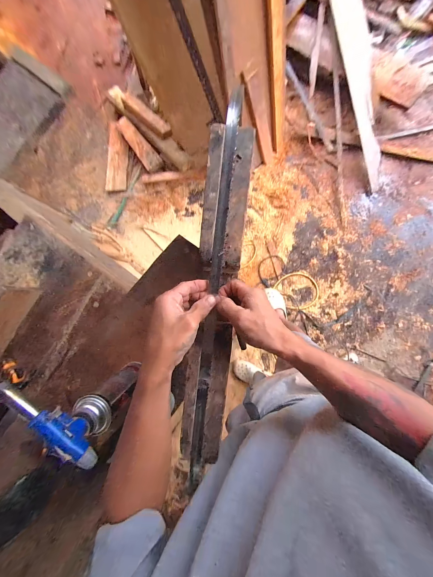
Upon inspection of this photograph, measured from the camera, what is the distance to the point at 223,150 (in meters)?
0.332

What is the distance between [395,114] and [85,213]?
1988 millimetres

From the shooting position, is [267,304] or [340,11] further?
[340,11]

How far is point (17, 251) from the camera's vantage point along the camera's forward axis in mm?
665

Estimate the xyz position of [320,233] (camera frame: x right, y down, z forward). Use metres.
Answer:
(0.631, -0.332, 1.316)

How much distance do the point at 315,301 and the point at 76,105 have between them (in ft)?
6.702

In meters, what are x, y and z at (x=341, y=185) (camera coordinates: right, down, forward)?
(0.751, -0.620, 1.297)

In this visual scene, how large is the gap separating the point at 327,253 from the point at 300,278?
0.721ft

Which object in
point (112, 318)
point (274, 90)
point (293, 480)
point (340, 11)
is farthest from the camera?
point (340, 11)

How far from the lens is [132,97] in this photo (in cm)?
133.6

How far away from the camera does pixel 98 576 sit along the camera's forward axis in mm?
225

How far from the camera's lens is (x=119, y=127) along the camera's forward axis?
4.717 feet

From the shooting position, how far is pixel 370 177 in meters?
1.254

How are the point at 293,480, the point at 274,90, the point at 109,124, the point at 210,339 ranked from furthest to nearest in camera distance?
the point at 109,124 → the point at 274,90 → the point at 210,339 → the point at 293,480

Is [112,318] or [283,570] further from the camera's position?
[112,318]

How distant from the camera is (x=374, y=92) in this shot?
1.189 m

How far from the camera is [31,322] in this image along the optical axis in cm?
63.0

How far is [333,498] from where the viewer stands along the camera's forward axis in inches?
8.33

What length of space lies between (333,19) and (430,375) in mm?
2017

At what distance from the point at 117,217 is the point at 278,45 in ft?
3.961

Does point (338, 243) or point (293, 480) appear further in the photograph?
point (338, 243)

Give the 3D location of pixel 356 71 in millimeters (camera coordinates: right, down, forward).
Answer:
(770, -1193, 1187)

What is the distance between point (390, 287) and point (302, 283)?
0.485m
